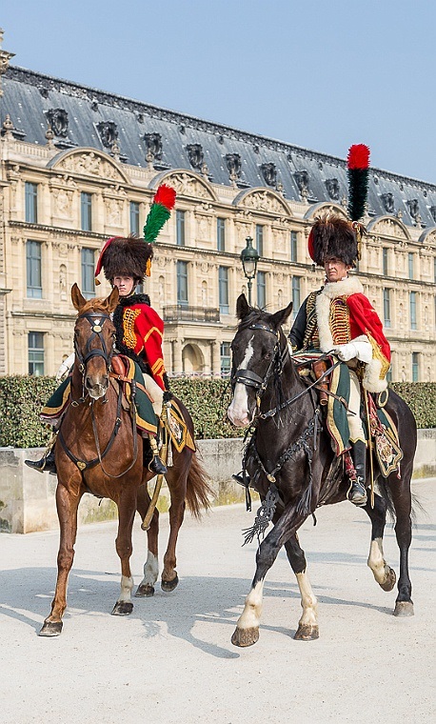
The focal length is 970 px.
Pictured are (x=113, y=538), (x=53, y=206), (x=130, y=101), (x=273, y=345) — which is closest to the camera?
(x=273, y=345)

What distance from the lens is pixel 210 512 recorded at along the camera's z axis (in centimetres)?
1433

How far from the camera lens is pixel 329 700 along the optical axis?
16.8ft

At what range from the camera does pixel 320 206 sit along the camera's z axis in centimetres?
5938

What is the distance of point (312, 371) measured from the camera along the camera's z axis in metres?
6.97

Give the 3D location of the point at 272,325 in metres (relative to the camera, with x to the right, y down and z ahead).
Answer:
(0.35, -0.23, 6.20)

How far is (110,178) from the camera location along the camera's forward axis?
4634cm

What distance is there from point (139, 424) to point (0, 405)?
588 centimetres

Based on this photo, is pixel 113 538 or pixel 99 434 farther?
pixel 113 538

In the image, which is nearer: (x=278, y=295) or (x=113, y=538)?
(x=113, y=538)

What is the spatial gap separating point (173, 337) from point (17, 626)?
4093 cm

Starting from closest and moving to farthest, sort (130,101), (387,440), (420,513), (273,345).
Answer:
(273,345) → (387,440) → (420,513) → (130,101)

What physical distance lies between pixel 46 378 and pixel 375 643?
7.78m

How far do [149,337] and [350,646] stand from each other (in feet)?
10.5

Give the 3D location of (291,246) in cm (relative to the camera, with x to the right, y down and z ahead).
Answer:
(437, -685, 5772)

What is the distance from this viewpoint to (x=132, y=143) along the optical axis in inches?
2002

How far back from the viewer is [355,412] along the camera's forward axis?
7.06 meters

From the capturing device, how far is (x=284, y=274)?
189 ft

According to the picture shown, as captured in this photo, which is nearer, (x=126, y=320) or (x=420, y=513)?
(x=126, y=320)

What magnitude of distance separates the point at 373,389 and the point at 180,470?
2241 mm

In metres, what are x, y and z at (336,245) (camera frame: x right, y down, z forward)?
(0.89, -0.88, 7.32)

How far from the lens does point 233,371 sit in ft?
20.0

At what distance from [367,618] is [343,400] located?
163 centimetres
